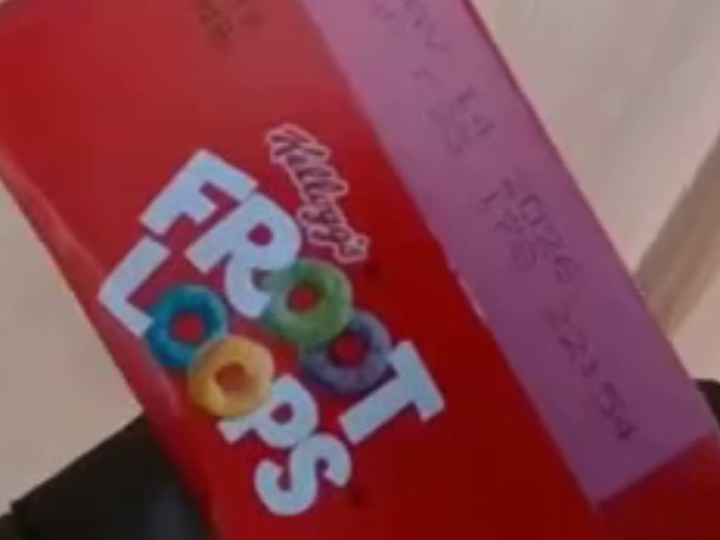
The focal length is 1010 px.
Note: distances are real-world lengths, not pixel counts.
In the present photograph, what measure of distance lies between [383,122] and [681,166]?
192 mm

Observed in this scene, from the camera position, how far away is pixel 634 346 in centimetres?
8.1

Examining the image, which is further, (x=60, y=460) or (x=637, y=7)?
(x=637, y=7)

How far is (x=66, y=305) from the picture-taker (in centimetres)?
21.2

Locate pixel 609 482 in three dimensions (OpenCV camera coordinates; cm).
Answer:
(2.0, 1.7, 8.1)

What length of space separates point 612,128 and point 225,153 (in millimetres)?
190

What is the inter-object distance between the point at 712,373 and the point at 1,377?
17.0 cm

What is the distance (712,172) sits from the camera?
25.3 cm

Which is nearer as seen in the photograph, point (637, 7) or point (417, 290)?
point (417, 290)

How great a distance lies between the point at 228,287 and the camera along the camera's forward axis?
8.1 centimetres

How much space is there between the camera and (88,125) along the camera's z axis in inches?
3.17

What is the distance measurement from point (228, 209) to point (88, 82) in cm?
1.5

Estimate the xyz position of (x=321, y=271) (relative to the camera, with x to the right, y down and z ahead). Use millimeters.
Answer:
(-3, 0, 80)

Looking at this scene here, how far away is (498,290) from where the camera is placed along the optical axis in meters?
0.080

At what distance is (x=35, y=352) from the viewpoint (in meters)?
0.212

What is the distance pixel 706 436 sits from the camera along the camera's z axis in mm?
81

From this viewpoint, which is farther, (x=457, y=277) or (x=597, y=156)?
(x=597, y=156)

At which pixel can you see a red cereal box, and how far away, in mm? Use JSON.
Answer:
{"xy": [333, 287], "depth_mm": 80}
